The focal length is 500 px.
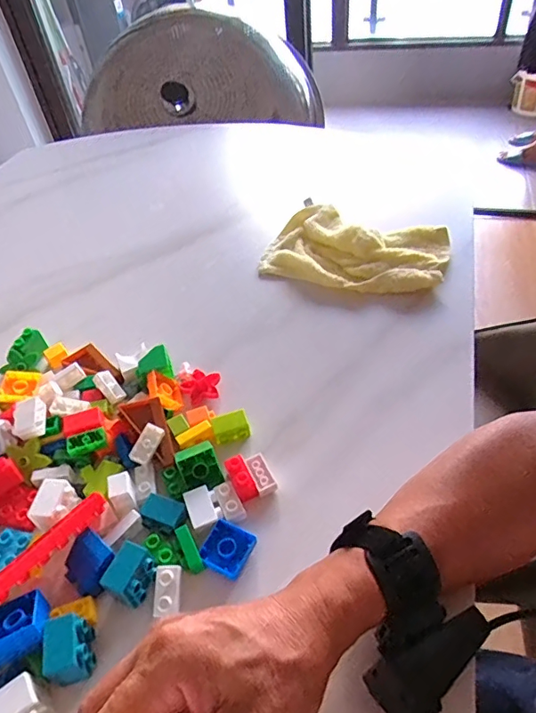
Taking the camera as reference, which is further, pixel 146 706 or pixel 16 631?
pixel 16 631

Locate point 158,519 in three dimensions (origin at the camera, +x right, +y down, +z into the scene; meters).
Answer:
(-0.083, 0.124, 0.379)

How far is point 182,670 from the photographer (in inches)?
8.95

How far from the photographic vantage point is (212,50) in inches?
42.85

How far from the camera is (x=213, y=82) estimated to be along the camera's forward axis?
43.57 inches

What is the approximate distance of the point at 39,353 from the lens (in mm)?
524

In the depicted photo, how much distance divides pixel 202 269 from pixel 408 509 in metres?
0.419

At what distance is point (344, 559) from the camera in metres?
0.288

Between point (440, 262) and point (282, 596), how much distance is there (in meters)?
0.436

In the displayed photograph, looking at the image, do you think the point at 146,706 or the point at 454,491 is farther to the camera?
the point at 454,491

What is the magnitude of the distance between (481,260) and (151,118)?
1748 millimetres

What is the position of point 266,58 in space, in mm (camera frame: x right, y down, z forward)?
(-3, -669, 1117)

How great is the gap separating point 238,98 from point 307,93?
0.183 m

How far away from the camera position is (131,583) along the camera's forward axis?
33.6 centimetres

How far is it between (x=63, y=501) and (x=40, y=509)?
0.017 meters

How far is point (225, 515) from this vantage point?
0.384 metres

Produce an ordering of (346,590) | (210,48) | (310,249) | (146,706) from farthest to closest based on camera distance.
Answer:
(210,48) → (310,249) → (346,590) → (146,706)

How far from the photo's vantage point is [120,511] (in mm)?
390

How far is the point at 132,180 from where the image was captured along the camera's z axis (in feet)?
2.732

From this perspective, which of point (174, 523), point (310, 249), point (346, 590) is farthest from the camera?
point (310, 249)

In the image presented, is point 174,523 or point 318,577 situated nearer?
point 318,577

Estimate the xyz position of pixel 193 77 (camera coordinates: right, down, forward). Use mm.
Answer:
(-164, -616, 1101)

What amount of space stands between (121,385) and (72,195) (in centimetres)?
48.3
